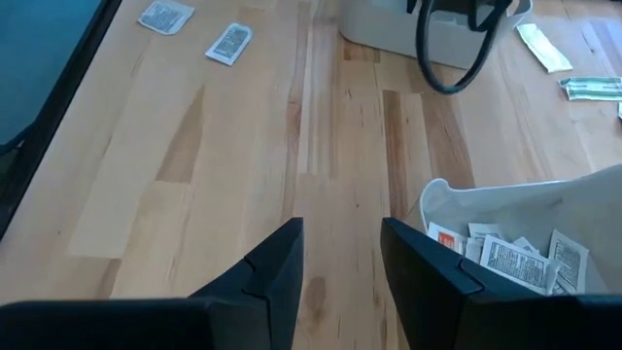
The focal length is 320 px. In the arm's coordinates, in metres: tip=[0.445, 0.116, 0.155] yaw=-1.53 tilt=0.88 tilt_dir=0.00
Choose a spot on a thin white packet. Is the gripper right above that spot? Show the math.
Thin white packet: at (225, 50)
Where the gripper would land: (321, 299)
Offset right in the image ~ -0.109 m
Offset up in the image ~ 0.260 m
Image right, in the arm's axes = (cos(yaw), sin(yaw)) = (cos(-1.53), sin(-1.53)) = (0.041, -0.999)
Image up, in the arm's axes = (-sin(yaw), cos(yaw)) = (0.999, 0.041)
Move = offset right * image right + offset up * image up = -0.109 * (0.041, -0.999) + 0.260 * (0.999, 0.041) = (0.255, 0.120) m
Target = tip + move = (0.445, 0.116) + (0.255, 0.120) = (0.700, 0.236) m
Distance to move = sqrt(0.255**2 + 0.120**2) = 0.282 m
Lined up (within 0.02 m)? 0.282 >= 0.02, so no
